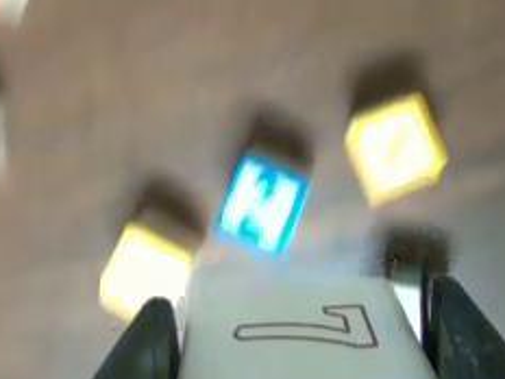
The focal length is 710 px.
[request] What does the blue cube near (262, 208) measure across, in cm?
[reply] 2.9 cm
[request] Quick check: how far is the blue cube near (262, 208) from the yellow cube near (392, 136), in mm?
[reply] 59 mm
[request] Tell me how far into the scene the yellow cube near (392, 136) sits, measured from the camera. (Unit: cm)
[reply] 27.6 cm
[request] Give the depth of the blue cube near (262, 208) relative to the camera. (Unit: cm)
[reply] 28.2 cm
